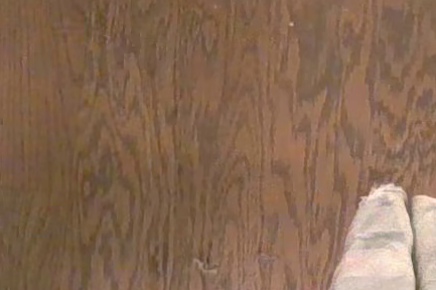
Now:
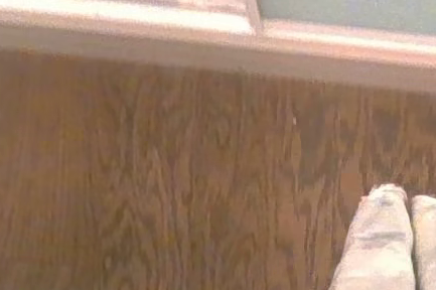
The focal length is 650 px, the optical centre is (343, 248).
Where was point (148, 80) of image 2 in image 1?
out of view
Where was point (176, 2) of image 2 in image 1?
out of view
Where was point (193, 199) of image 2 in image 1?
[178, 116]
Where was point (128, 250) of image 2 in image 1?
[108, 174]
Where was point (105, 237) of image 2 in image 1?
[81, 159]
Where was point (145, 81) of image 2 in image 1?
out of view
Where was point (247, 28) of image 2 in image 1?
out of view
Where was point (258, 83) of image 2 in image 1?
out of view
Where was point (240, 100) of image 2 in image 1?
out of view
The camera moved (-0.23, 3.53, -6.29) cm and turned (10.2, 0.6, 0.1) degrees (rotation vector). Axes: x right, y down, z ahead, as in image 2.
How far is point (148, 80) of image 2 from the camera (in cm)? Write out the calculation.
Match in image 1: out of view, so can't triangulate
Depth by eye ≈ 65.7 cm
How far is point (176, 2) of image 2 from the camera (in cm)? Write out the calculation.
Match in image 1: out of view, so can't triangulate
Depth by eye ≈ 60.0 cm
